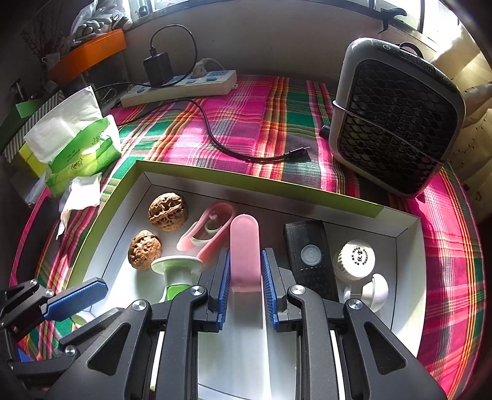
1. Using a camera frame where z increases straight out from the lens, is the z value of the power strip smaller than that of the pink clip?
no
2. Which way should the wrist shift in the image, left or right, to go from hovering above the power strip to hovering above the white round cap at x=355, y=258?
right
3. If this image loads line by line from the bottom up, which of the power strip or the pink clip appears on screen first?
the pink clip
4. Would the lens need a shorter focus distance for the white round cap at x=355, y=258 than for the power strip?
yes
